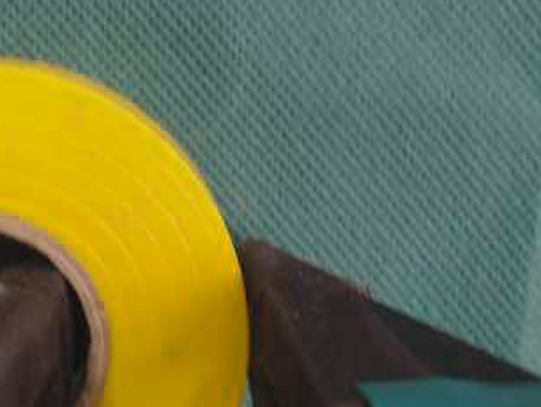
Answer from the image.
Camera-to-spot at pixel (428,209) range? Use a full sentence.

From the lens, the spot at pixel (428,209) is about 16.3 cm away.

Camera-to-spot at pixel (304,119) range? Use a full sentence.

From the lens, the spot at pixel (304,119) is about 15.7 cm away.

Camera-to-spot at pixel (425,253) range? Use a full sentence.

From the lens, the spot at pixel (425,253) is about 16.4 cm away.

